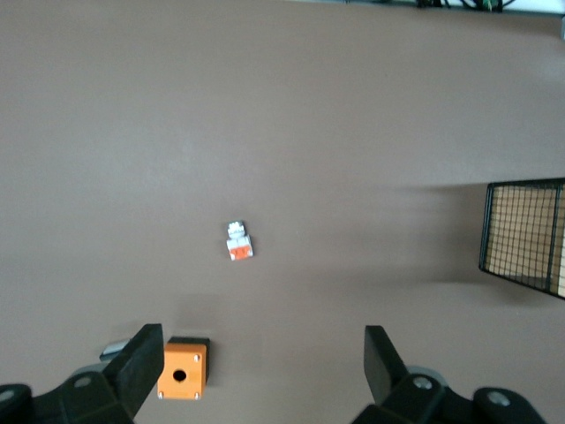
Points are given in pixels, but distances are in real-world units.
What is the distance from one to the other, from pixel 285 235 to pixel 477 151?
0.37 metres

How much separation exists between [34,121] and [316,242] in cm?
53.1

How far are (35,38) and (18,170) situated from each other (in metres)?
0.23

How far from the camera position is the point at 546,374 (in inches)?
24.46

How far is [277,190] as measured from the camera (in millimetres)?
599

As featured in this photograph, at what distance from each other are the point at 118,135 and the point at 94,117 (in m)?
0.05

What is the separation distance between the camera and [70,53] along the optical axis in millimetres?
580

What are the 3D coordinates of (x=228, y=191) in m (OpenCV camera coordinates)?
(-0.100, -0.043, 0.598)

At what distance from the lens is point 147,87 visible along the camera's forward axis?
0.58 meters

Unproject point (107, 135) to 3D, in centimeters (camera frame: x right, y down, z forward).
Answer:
(-30.9, -13.9, 58.9)

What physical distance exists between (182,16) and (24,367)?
0.68 metres

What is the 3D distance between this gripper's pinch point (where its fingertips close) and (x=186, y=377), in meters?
0.46

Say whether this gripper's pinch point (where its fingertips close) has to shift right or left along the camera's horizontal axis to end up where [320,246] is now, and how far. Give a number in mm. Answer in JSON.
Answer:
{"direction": "right", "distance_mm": 72}

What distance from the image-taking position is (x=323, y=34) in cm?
58.4

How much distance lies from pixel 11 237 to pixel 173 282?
11.61 inches

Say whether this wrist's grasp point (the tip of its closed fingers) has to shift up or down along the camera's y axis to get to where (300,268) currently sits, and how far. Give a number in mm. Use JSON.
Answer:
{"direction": "down", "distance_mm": 30}

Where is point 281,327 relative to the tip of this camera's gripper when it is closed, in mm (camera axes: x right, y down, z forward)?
(3, 138, 449)

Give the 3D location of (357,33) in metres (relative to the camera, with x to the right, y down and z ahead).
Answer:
(0.124, -0.314, 0.585)

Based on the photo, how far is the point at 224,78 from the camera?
0.59 metres

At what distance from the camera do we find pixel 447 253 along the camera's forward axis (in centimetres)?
60.8

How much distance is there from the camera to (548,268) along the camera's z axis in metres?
0.47

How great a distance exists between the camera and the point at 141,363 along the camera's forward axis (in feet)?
0.42
